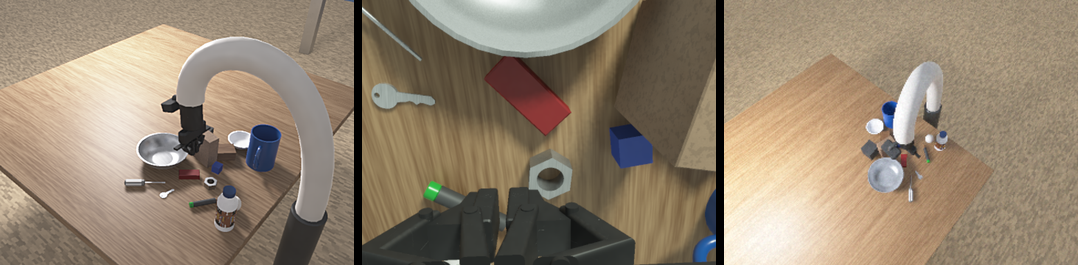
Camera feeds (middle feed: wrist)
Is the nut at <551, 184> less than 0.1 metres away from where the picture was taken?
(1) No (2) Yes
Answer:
1
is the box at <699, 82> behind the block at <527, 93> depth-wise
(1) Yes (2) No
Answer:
2
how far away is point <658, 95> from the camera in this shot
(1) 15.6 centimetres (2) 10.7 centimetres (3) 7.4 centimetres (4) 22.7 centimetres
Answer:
1
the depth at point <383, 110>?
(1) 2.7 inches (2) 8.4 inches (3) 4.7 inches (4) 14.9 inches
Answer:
2
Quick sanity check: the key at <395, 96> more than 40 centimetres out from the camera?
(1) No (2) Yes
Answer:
1
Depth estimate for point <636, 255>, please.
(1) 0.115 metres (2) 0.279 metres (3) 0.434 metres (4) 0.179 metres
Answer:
2
